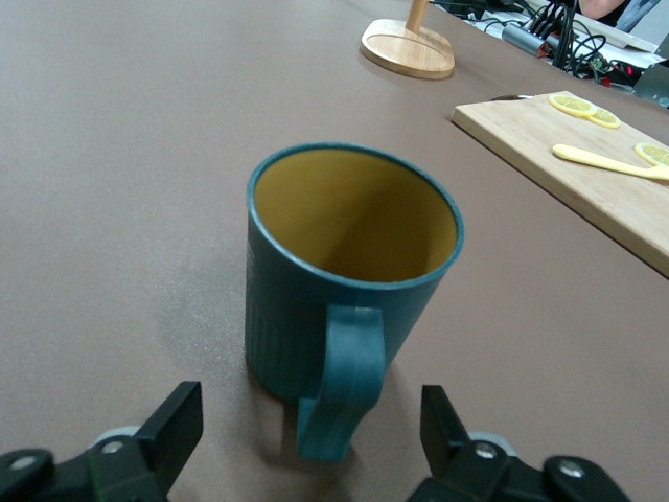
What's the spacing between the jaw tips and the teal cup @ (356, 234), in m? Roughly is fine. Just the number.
0.09
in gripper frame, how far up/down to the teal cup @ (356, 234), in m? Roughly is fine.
up 0.07
